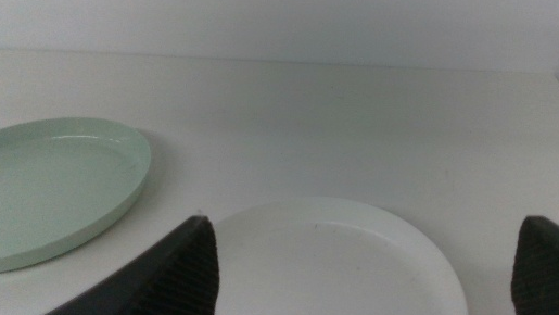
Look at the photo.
[request] Robot, how far are your fingertips from the mint green bowl seen at (x=71, y=162)?
Options: 39.0 cm | 64.6 cm
[reply] 39.0 cm
